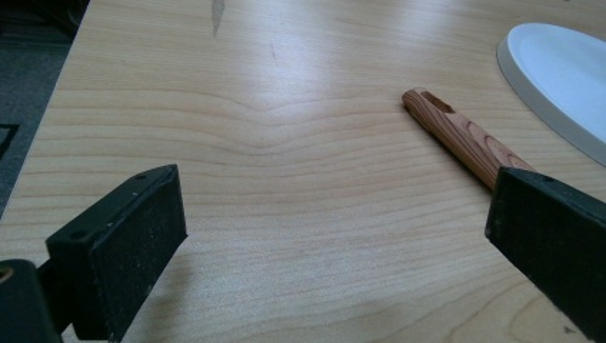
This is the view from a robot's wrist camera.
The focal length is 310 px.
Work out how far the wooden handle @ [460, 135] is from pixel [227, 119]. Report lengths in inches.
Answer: ~4.8 in.
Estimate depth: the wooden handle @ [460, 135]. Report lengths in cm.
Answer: ~16.4 cm.
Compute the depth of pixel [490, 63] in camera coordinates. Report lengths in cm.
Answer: ~25.2 cm.
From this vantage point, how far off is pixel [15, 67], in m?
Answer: ~0.990 m.
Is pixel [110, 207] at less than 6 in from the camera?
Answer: Yes.
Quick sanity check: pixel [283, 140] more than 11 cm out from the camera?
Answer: Yes.
